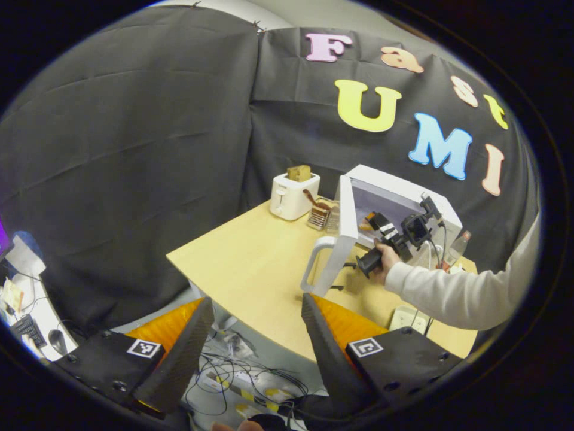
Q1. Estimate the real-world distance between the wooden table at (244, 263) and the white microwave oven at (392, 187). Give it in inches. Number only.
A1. 22.1

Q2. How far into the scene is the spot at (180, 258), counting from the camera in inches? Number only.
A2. 19.5

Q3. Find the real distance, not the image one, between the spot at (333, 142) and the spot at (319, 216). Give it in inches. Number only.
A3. 20.1

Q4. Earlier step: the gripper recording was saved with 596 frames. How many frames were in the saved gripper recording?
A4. The saved gripper recording had 596 frames.

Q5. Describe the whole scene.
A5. A light wooden table holds a white toaster and a white microwave with its door open, in front of a black cloth backdrop with colourful letters. A person in a white sleeve reaches in from the right holding a black handheld device near the microwave. Two dark gripper fingers with orange inner surfaces show at the bottom, and cables lie on the floor below the table.

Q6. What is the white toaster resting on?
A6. The white toaster is resting on the light wooden table.

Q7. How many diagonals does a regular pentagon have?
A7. A regular pentagon has five diagonals.

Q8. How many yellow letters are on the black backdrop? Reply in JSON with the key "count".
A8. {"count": 2}

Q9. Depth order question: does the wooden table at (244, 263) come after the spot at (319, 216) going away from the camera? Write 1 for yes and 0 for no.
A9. 0

